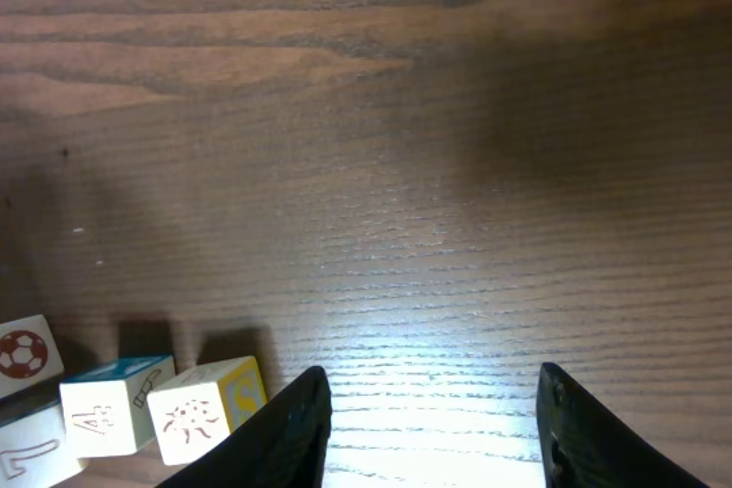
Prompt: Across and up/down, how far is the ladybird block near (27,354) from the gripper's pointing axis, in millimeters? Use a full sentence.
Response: The gripper should go 177 mm to the left and 54 mm down.

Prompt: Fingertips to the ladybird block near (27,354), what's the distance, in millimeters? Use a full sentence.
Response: The gap from the gripper tips to the ladybird block near (27,354) is around 202 mm.

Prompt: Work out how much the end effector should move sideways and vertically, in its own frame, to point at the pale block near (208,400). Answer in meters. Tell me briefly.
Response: It's 0.083 m to the left and 0.052 m down.

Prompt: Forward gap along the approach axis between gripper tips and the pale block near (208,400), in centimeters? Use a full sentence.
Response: Along where the gripper points, the separation between its tips and the pale block near (208,400) is 5.3 cm.

